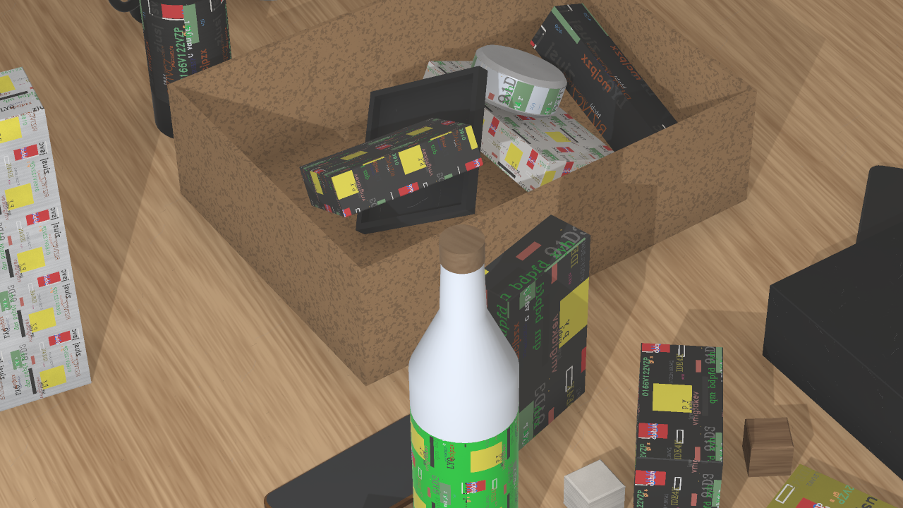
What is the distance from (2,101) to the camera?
1577 millimetres

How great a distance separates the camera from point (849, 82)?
6.700 ft

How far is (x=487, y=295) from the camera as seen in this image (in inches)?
62.44

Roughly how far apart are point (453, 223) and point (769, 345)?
0.307 metres

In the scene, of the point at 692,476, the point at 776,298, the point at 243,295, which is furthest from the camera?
the point at 243,295

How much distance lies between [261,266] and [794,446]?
0.472m

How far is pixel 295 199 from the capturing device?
1.920 meters

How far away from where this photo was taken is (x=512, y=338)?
160.1 centimetres

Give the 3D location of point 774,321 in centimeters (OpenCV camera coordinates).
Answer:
(25.6, 5.4, 173.0)

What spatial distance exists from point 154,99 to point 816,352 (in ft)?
2.172

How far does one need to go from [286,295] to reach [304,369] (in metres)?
0.082

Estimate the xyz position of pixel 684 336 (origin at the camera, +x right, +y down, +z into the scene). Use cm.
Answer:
(19.1, 6.8, 178.4)

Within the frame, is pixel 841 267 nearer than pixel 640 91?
Yes

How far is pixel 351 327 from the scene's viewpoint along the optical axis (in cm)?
172.2

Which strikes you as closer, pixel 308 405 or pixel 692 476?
pixel 692 476

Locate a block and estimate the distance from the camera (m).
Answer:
(767, 446), 1.644 m

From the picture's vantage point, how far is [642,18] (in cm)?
193.3

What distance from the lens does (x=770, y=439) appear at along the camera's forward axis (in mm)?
1650
